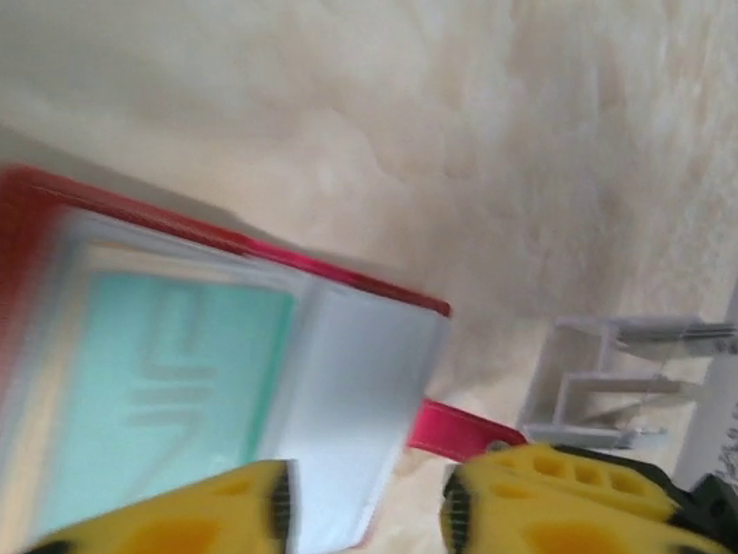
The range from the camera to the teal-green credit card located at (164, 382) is 12.7 centimetres.
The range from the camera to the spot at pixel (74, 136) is 11.0 centimetres.
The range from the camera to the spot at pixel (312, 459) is 17.2 centimetres.
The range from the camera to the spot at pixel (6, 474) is 10.8 centimetres.
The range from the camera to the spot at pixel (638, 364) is 27.5 centimetres.
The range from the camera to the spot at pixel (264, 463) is 8.6 centimetres.
